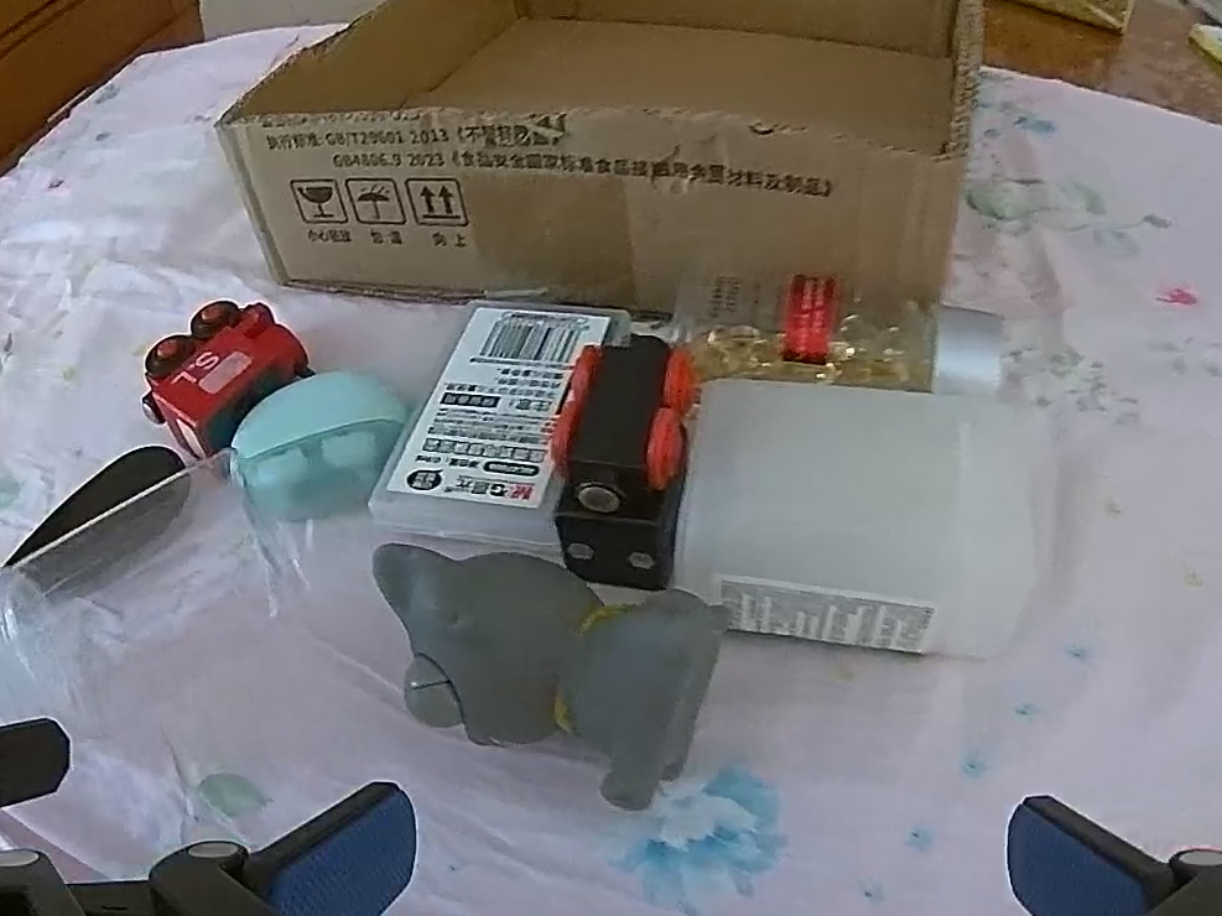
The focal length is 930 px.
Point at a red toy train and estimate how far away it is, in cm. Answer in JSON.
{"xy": [233, 358], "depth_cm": 25.9}
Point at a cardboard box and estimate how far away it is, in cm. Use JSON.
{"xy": [597, 112], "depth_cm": 23.7}
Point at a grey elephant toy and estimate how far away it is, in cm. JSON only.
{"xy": [521, 654], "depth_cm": 18.6}
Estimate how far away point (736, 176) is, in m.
0.245
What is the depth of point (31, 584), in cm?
22.8
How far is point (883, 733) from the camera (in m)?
0.219
